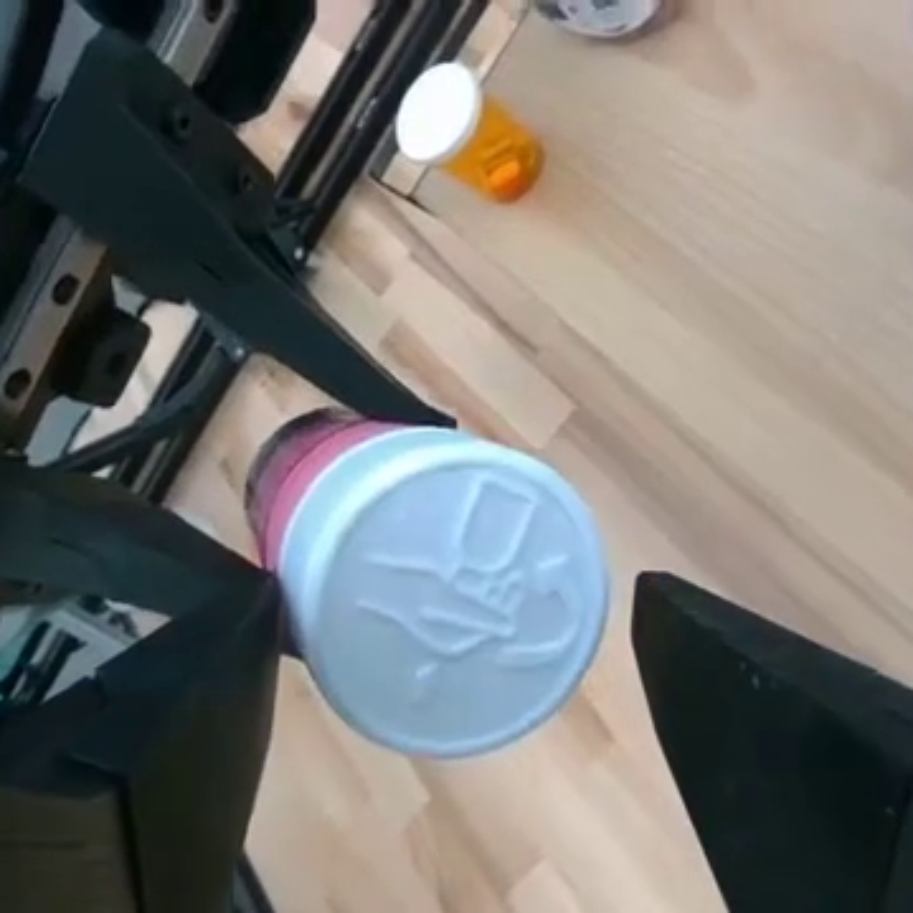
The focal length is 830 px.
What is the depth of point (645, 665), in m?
0.103
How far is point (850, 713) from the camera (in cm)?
6.7
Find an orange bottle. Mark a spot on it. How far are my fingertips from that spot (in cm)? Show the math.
Where the fingertips would meet: pixel (466, 602), depth ~ 10.9 cm
Orange bottle: pixel (460, 135), depth ~ 36.8 cm
Ahead = object depth - fingertip depth = 36.8 - 10.9 = 25.9 cm
Right of the fingertips ~ 2.2 cm
Down from the fingertips ~ -16.4 cm
Straight-line distance = sqrt(ahead**2 + right**2 + down**2) = sqrt(25.9**2 + 2.2**2 + (-16.4)**2) = 30.7 cm
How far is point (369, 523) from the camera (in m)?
0.091
